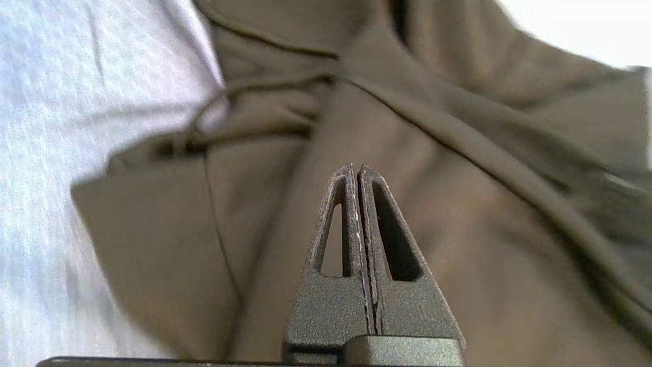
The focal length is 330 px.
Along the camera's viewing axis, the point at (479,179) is 0.239 m out.
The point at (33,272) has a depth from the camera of 0.152 m.
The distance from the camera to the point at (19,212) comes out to 0.152 m.
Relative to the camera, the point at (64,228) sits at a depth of 0.159 m.
